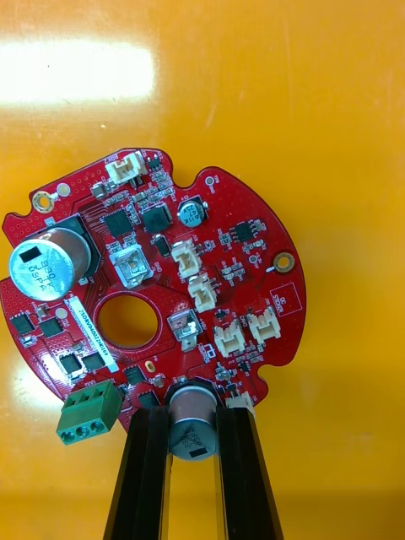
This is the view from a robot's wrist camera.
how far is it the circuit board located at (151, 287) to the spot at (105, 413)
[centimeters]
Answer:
4.1 cm
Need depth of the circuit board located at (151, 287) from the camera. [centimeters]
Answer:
10.2 cm
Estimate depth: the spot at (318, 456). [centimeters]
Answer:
14.6 cm
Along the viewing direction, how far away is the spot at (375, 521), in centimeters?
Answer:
15.8 cm
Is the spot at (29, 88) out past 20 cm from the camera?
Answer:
no
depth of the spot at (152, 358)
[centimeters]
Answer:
10.9 cm
